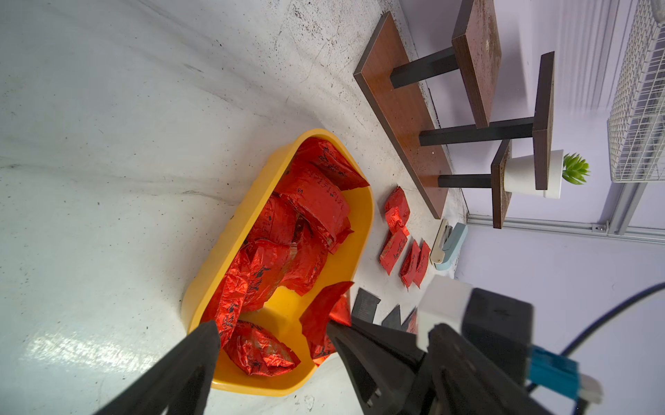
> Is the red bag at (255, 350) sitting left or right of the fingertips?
left
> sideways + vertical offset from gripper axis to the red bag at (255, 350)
left: 7.0 cm and down: 13.3 cm
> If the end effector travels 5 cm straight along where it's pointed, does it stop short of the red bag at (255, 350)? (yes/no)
yes
